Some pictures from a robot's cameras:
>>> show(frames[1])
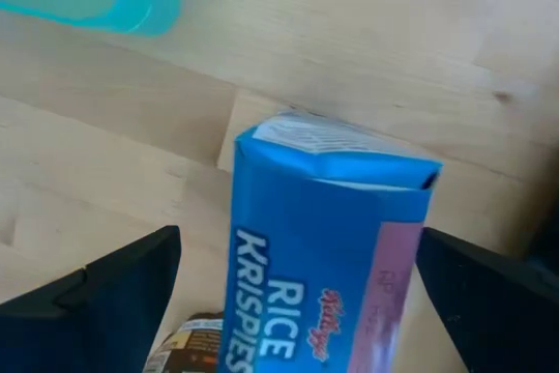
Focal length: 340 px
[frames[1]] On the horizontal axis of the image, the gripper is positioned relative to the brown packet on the right.
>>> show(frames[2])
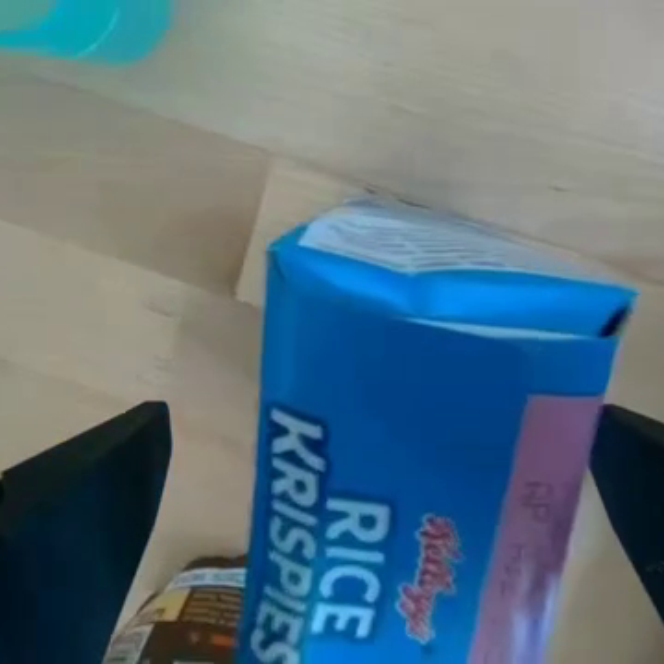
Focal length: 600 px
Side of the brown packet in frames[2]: left.
